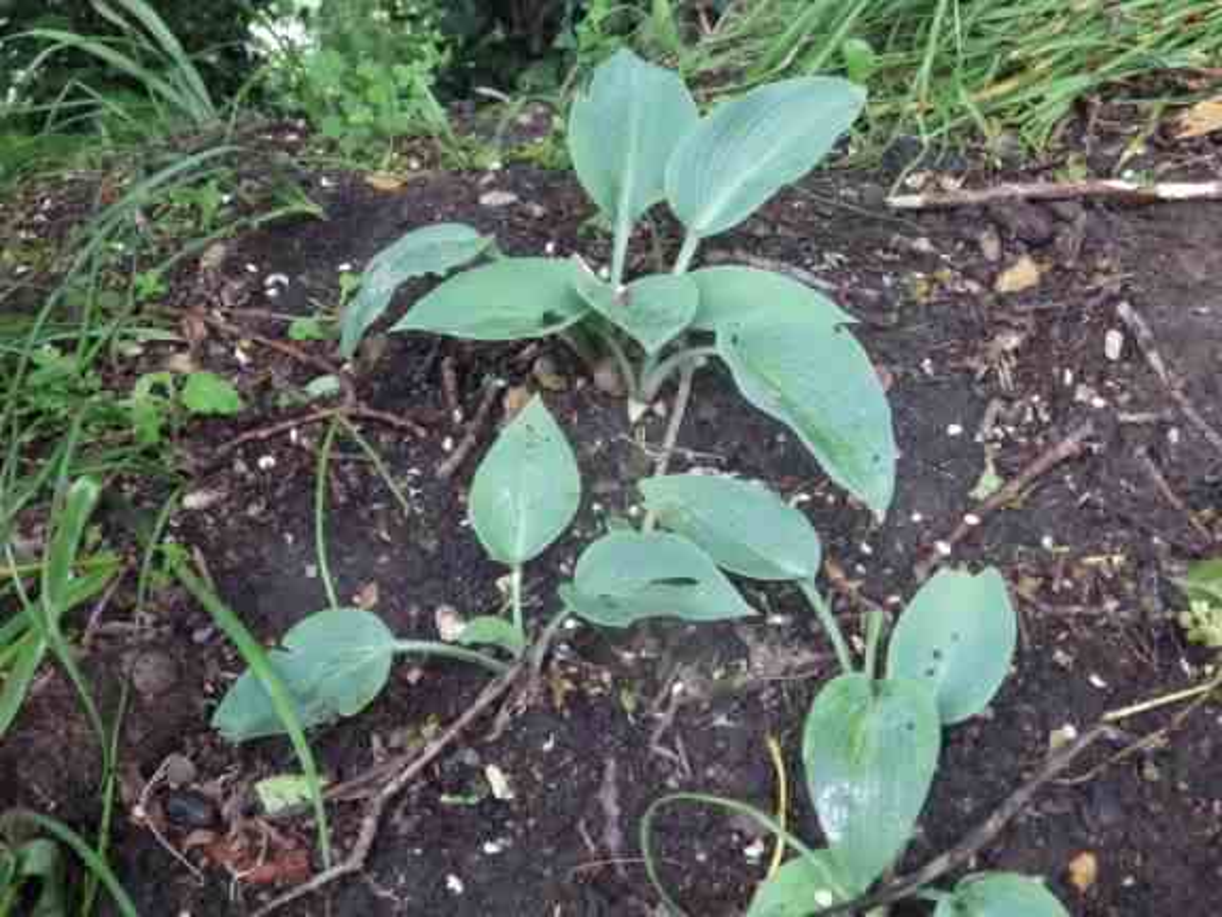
Can the hand, opened 0.1 m, get around the blue-green hosta leaf at 870,769?
yes
Could you estimate how far the plant stem at 323,514 is from the camera? A rough figure will do.
1.2 m
